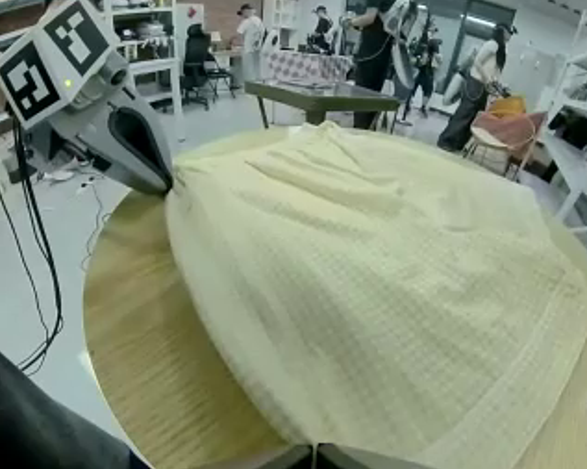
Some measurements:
the tabletop near <143, 345> depth	0.151 m
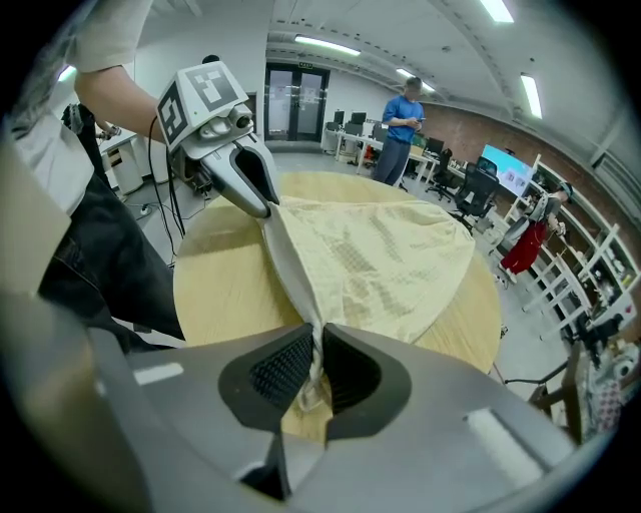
the pants near <381, 261> depth	0.176 m
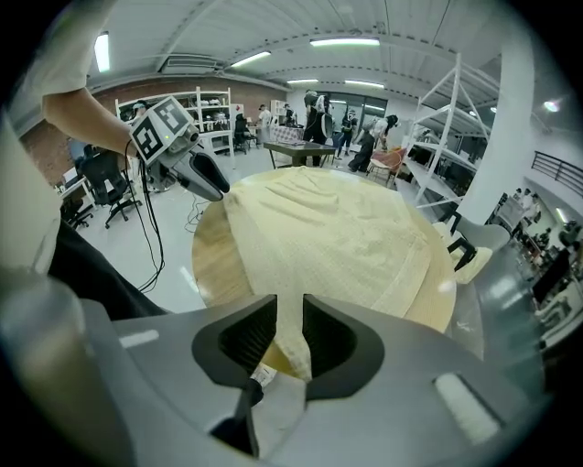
the spot at <279, 181> depth	0.367 m
